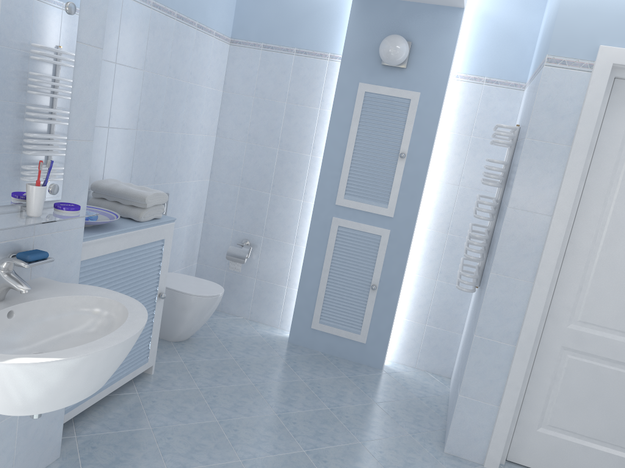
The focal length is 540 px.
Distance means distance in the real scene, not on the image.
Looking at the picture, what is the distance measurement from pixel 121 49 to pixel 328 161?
1.45 meters

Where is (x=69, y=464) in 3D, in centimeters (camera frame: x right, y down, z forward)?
(-101, 96, 224)

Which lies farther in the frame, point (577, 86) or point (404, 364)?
point (404, 364)

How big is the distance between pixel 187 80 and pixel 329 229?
1353 millimetres

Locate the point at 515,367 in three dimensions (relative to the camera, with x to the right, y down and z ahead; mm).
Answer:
(1006, 664, 2683)

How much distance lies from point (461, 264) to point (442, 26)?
1.47 m

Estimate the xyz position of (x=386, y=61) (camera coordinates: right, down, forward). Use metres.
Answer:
(0.45, -1.05, 3.30)

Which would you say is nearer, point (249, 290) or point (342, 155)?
point (342, 155)

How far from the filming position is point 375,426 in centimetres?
299

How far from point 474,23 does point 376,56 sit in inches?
25.9

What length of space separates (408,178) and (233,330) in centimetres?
166

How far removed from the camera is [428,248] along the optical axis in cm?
373

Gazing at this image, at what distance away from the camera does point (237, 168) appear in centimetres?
405

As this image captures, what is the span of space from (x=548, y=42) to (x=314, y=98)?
1.67 meters

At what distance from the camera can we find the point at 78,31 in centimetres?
182

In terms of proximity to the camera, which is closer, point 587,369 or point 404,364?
point 587,369

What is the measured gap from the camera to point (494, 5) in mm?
3412

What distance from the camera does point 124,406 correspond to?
8.94 feet

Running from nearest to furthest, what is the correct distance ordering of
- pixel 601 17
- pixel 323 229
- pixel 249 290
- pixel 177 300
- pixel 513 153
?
pixel 601 17
pixel 513 153
pixel 177 300
pixel 323 229
pixel 249 290

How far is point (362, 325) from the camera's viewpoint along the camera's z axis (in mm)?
3727

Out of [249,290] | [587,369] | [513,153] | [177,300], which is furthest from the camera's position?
[249,290]

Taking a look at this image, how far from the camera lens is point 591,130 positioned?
2447mm

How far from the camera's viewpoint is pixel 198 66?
11.8 feet
